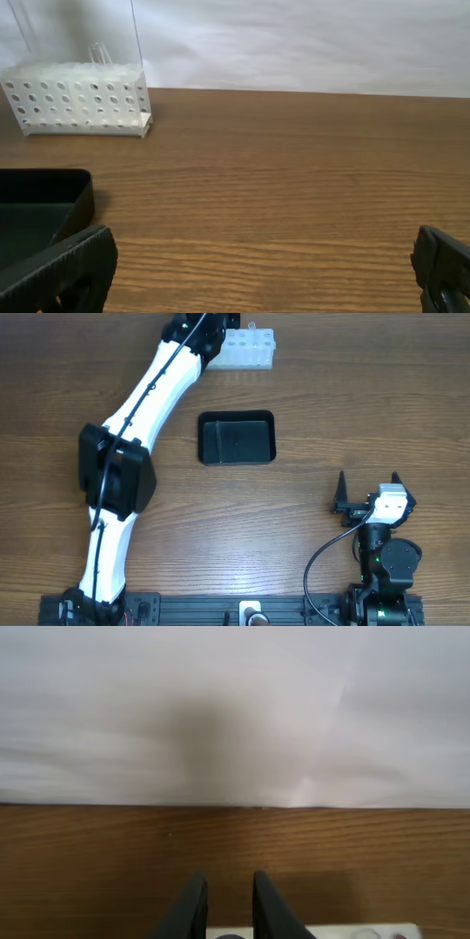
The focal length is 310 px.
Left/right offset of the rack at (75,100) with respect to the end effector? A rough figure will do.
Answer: left by 27 centimeters
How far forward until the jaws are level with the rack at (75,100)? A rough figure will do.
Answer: 34 centimeters
